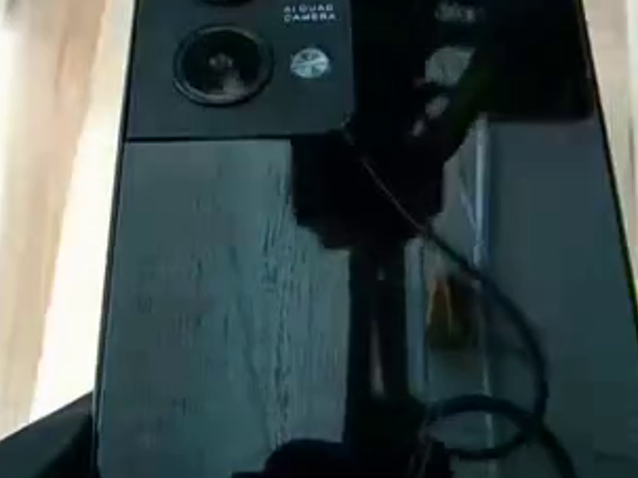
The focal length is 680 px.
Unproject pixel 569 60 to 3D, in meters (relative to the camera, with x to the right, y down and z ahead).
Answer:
(0.035, -0.025, 0.099)

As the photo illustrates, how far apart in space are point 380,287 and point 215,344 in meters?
0.022

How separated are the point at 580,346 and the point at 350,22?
54mm

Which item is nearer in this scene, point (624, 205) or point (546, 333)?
point (546, 333)

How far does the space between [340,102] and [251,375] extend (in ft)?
0.129

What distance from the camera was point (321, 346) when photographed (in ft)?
0.277

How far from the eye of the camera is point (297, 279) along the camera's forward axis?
0.088 metres

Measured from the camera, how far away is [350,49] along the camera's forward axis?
98 millimetres

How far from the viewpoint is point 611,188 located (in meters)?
0.093

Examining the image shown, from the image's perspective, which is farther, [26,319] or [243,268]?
[26,319]

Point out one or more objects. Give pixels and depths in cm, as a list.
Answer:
- black phone [344,268]: 8.8 cm

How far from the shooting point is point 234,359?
84mm

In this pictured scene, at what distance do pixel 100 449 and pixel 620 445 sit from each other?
6.4 centimetres

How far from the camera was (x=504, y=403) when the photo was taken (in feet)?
0.268

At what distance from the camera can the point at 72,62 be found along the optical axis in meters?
0.266

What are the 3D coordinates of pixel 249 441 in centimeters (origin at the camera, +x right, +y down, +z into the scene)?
(-0.8, 2.4, 8.0)

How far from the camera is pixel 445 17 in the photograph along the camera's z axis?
100 millimetres

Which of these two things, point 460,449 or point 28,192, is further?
point 28,192
